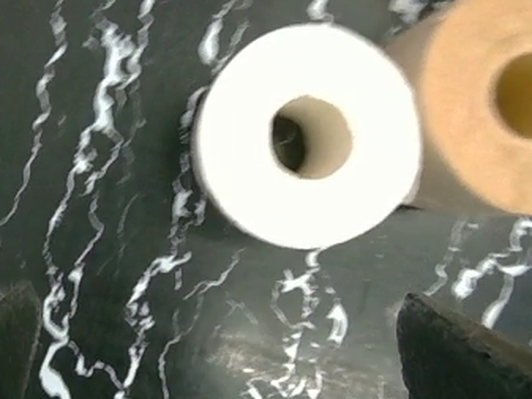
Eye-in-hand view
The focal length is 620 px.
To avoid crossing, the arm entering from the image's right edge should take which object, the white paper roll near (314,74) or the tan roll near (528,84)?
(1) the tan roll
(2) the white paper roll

(1) the tan roll

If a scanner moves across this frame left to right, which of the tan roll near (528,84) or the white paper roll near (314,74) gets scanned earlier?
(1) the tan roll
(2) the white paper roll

(2) the white paper roll

